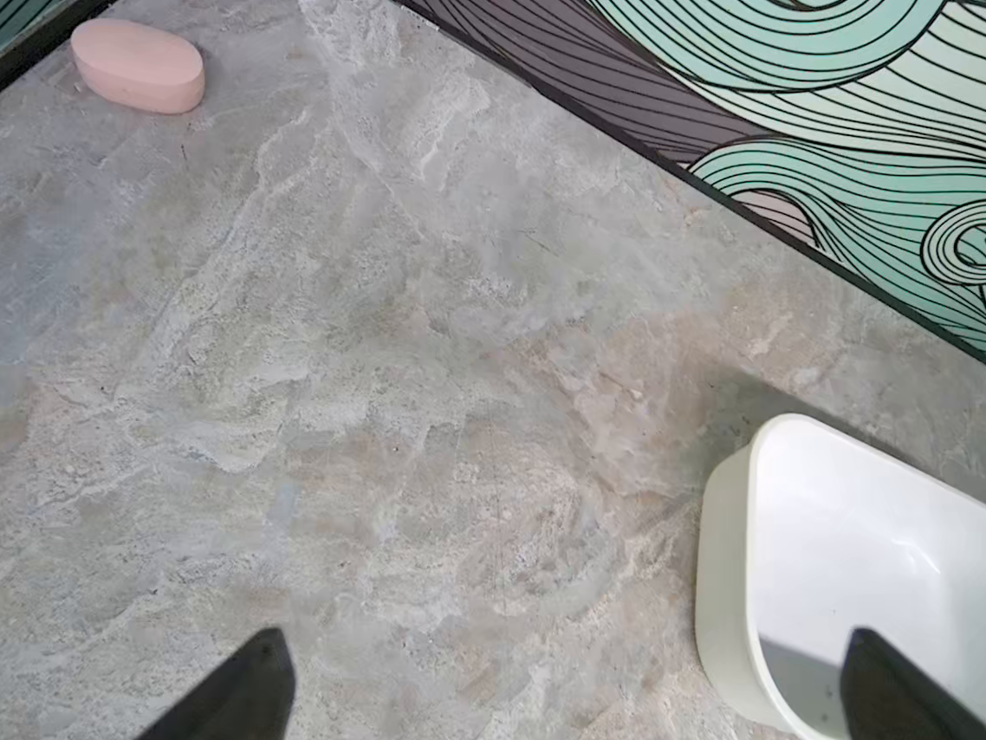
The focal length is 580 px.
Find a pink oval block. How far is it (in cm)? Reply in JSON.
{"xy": [138, 62], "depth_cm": 32.0}
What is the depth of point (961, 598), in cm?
42.7
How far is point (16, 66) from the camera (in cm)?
34.9
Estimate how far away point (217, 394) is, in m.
0.29
